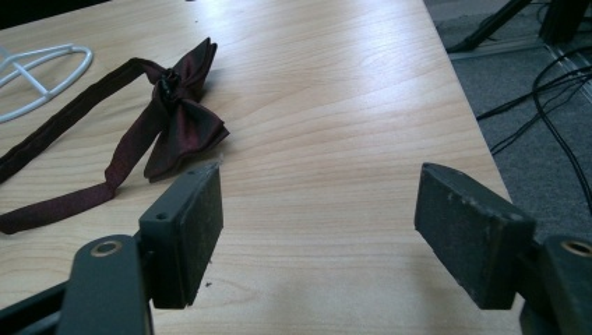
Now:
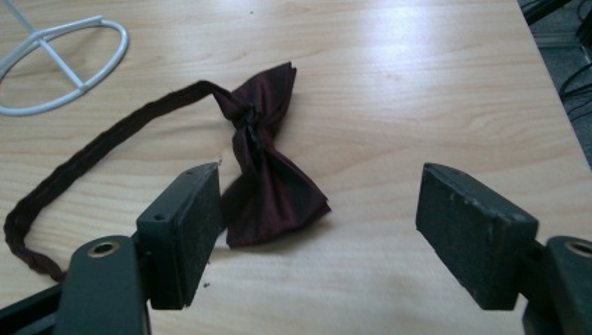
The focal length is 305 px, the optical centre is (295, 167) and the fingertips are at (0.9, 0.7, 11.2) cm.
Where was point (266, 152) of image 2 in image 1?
[181, 102]
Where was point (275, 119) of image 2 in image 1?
[195, 80]
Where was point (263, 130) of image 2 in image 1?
[181, 88]
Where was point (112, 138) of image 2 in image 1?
[63, 120]
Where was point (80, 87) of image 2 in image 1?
[45, 94]
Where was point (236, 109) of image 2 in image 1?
[158, 73]
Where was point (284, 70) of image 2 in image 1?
[204, 45]
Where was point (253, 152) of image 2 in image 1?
[165, 100]
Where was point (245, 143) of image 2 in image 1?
[157, 92]
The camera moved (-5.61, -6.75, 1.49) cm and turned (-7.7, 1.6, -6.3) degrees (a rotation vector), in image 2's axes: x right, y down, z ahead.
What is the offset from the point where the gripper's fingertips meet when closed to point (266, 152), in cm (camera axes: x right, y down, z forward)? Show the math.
Match in image 1: (181, 102)
Lens distortion: small
With the camera's turn undone = (181, 102) rotated by (7.7, -1.6, 6.3) degrees = (177, 43)
Shift in y = 43 - 152 = -109 px
Pixels from centre = 43 - 167 = -124 px
Depth = (focal length * move down - pixels from centre * move ahead) / shift = (305 * (-6.75) - (-124) * 1.49) / (-109) = (-2058.75 - (-184.76)) / (-109) = -1873.99 / (-109) = 17.2 cm
Right of the camera = (x - centre x) * depth / focal length = (266 - 295) * 17.2 / 305 = -1.6 cm
Down from the camera = (y - centre y) * depth / focal length = (152 - 167) * 17.2 / 305 = -0.8 cm
Offset = (right, down, depth) - fingertips = (-1.6, -0.8, 17.2) - (0.9, 0.7, 11.2) = (-2.5, -1.5, 6.0) cm
Between the fingers? no
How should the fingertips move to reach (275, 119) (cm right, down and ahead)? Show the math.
Match in image 1: (195, 80)
Lens distortion: small
With the camera's turn undone = (195, 80) rotated by (7.7, -1.6, 6.3) degrees = (193, 21)
Shift in y = 21 - 119 = -98 px
Pixels from centre = 21 - 167 = -146 px
Depth = (focal length * move down - pixels from centre * move ahead) / shift = (305 * (-6.75) - (-146) * 1.49) / (-98) = (-2058.75 - (-217.54)) / (-98) = -1841.21 / (-98) = 18.8 cm
Right of the camera = (x - centre x) * depth / focal length = (275 - 295) * 18.8 / 305 = -1.2 cm
Down from the camera = (y - centre y) * depth / focal length = (119 - 167) * 18.8 / 305 = -3.0 cm
Offset = (right, down, depth) - fingertips = (-1.2, -3.0, 18.8) - (0.9, 0.7, 11.2) = (-2.1, -3.7, 7.6) cm
Between the fingers? no
